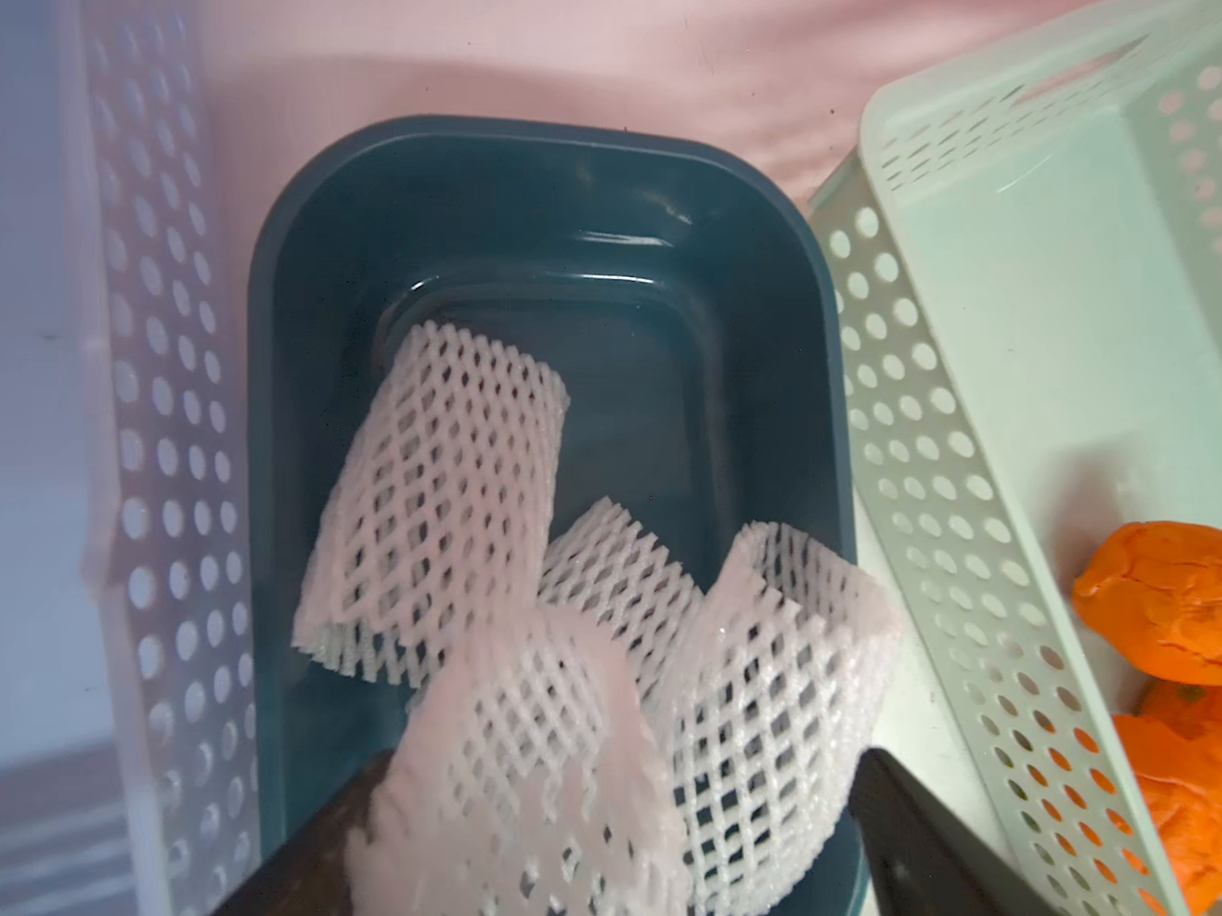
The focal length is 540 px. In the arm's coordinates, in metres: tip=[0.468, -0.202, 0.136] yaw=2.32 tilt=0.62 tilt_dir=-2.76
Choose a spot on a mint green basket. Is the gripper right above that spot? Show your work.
Mint green basket: pixel (1103, 220)
Where the gripper would land: (554, 652)
Gap right in the image ~ 0.282 m
Gap up in the image ~ 0.195 m
Image right, in the arm's axes = (cos(yaw), sin(yaw)) = (cos(2.32), sin(2.32)) = (-0.681, 0.732)
Image up, in the arm's axes = (-sin(yaw), cos(yaw)) = (-0.732, -0.681)
Move = gap right * image right + gap up * image up = 0.282 * (-0.681, 0.732) + 0.195 * (-0.732, -0.681) = (-0.335, 0.074) m
New position = tip + move = (0.468, -0.202) + (-0.335, 0.074) = (0.133, -0.128) m
Distance to move = sqrt((-0.335)**2 + 0.074**2) = 0.343 m
Lined up (within 0.02 m)? 0.343 >= 0.02, so no
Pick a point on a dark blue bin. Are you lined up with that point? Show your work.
Dark blue bin: pixel (623, 254)
Where the gripper would land: (554, 652)
Gap right in the image ~ 0.022 m
Gap up in the image ~ 0.141 m
Image right, in the arm's axes = (cos(yaw), sin(yaw)) = (cos(2.32), sin(2.32)) = (-0.681, 0.732)
Image up, in the arm's axes = (-sin(yaw), cos(yaw)) = (-0.732, -0.681)
Move = gap right * image right + gap up * image up = 0.022 * (-0.681, 0.732) + 0.141 * (-0.732, -0.681) = (-0.118, -0.080) m
New position = tip + move = (0.468, -0.202) + (-0.118, -0.080) = (0.350, -0.282) m
Distance to move = sqrt((-0.118)**2 + (-0.080)**2) = 0.143 m
Lined up (within 0.02 m)? 0.143 >= 0.02, so no
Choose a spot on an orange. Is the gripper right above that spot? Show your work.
Orange: pixel (1189, 600)
Where the gripper would land: (554, 652)
Gap right in the image ~ 0.248 m
Gap up in the image ~ 0.017 m
Image right, in the arm's axes = (cos(yaw), sin(yaw)) = (cos(2.32), sin(2.32)) = (-0.681, 0.732)
Image up, in the arm's axes = (-sin(yaw), cos(yaw)) = (-0.732, -0.681)
Move = gap right * image right + gap up * image up = 0.248 * (-0.681, 0.732) + 0.017 * (-0.732, -0.681) = (-0.181, 0.170) m
New position = tip + move = (0.468, -0.202) + (-0.181, 0.170) = (0.287, -0.032) m
Distance to move = sqrt((-0.181)**2 + 0.170**2) = 0.248 m
Lined up (within 0.02 m)? 0.248 >= 0.02, so no
